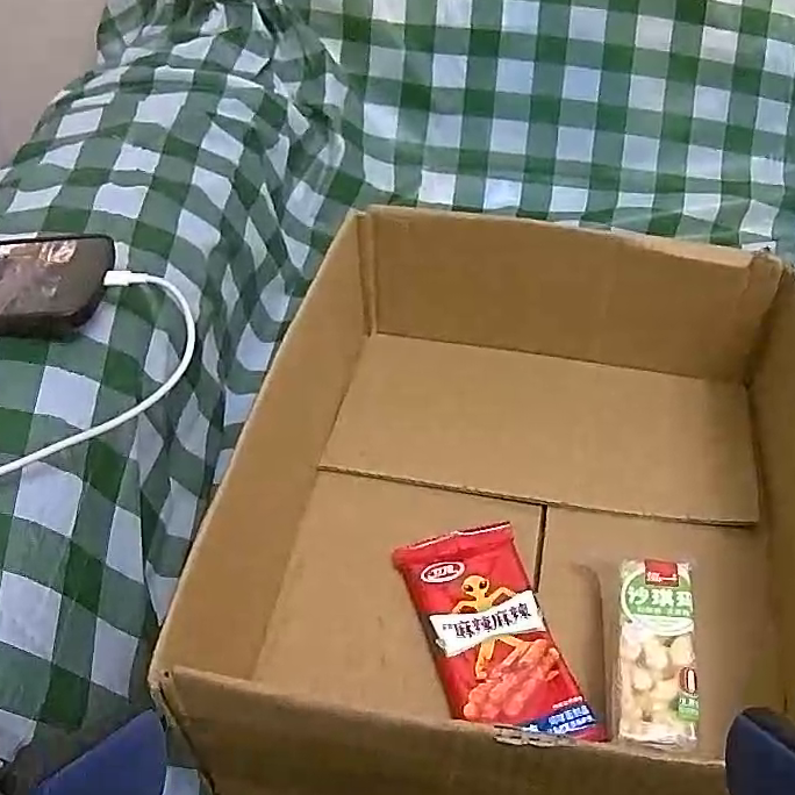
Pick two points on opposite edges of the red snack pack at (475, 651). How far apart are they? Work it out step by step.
Physical span ≈ 5.9 cm
Edge pixels: (437, 667), (546, 623)
Span in the image = √((546 − 437)² + (667 − 623)²) = 118 px
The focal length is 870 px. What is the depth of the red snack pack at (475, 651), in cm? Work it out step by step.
Depth = focal length × physical span / span in the image = 870 × 5.9 / 118 = 43.5 cm
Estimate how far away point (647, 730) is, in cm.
36.9
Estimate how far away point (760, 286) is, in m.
0.505
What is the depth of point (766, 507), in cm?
49.0
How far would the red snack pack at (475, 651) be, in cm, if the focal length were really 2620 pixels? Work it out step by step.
Depth = focal length × physical span / span in the image = 2620 × 5.9 / 118 = 131.0 cm
